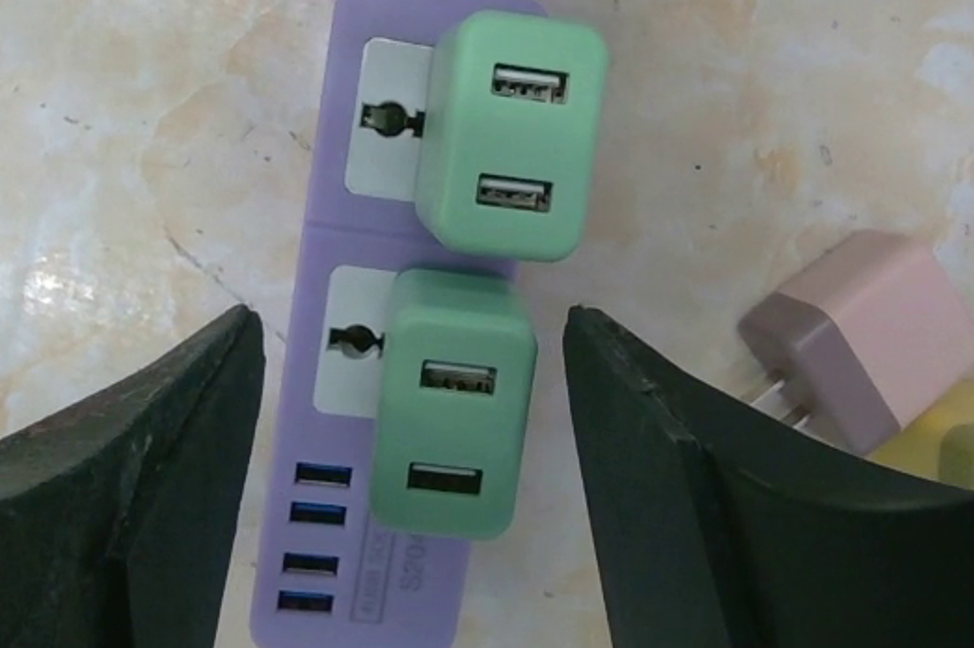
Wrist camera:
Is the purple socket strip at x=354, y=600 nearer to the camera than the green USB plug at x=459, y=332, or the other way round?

Looks like the green USB plug.

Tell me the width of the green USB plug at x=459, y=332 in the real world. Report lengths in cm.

My estimate is 2.4 cm.

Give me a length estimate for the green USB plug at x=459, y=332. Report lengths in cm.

Around 4.5 cm long.

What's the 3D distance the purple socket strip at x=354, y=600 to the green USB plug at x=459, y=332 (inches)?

That's roughly 3.5 in.

